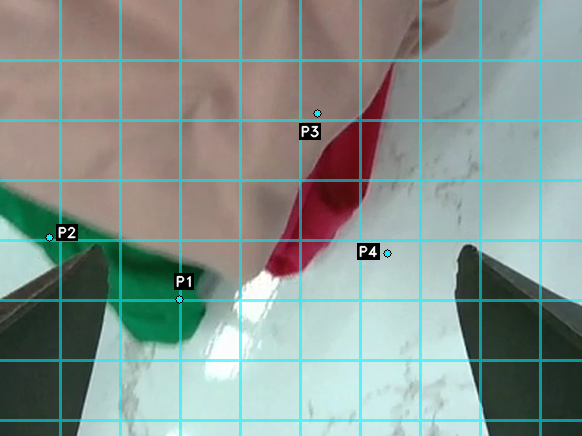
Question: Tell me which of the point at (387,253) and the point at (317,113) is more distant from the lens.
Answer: point at (387,253)

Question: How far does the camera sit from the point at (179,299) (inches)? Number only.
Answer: 10.2

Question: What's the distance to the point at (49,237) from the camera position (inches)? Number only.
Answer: 11.6

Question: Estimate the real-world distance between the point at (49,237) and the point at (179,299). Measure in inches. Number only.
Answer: 3.2

